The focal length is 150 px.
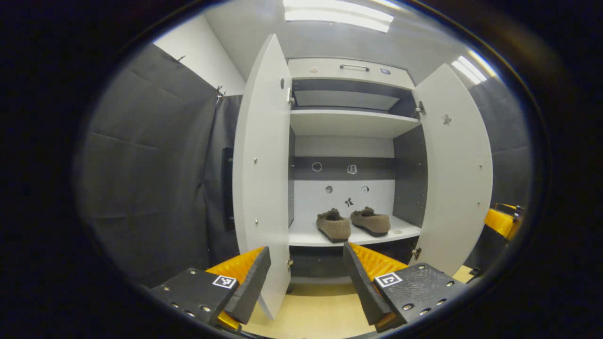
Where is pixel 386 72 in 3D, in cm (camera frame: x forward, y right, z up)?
(41.7, 33.9, 46.3)

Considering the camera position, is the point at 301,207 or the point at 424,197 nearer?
the point at 424,197

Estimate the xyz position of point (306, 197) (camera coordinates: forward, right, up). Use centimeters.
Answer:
(71.2, 1.5, -14.3)

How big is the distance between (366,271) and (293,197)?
2.032 ft

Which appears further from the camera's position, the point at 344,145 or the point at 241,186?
the point at 344,145

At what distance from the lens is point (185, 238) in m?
0.67

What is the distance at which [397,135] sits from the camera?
2.053 feet

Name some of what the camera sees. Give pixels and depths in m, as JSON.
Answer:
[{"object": "handle", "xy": [353, 67], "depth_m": 0.442}]

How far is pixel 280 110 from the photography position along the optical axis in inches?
13.76

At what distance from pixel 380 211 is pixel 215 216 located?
1.10 m

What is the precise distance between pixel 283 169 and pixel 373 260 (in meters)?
0.34

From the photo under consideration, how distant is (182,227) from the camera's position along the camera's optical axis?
2.224ft

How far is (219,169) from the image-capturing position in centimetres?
100.0

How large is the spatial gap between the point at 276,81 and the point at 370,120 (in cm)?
38.0

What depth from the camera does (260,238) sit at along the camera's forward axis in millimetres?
222

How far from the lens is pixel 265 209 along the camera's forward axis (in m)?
0.26

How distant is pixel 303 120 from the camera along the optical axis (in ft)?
1.79

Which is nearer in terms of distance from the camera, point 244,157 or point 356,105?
point 244,157
